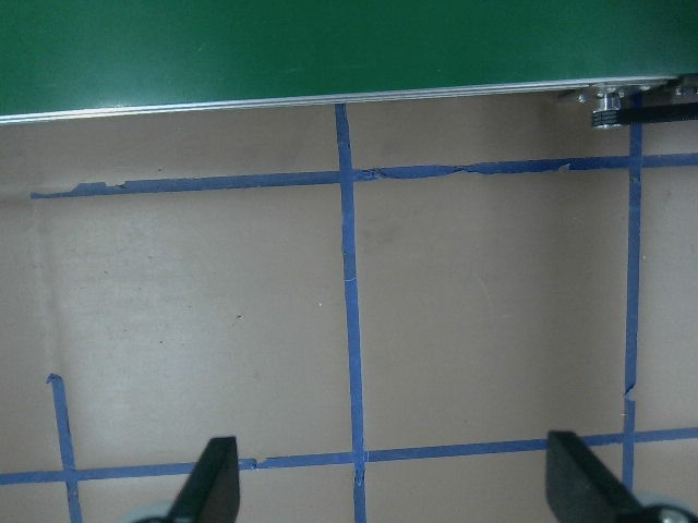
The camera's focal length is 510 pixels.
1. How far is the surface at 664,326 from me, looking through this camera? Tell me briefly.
43.8 cm or so.
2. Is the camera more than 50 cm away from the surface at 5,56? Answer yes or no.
No.
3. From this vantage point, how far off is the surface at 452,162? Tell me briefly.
Depth: 41.2 cm.
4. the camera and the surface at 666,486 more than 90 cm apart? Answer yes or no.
No.
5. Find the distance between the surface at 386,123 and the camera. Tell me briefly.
Depth: 40.6 cm.
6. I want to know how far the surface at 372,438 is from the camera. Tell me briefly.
Its depth is about 44.3 cm.
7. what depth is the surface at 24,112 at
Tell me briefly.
It's about 32.6 cm away.
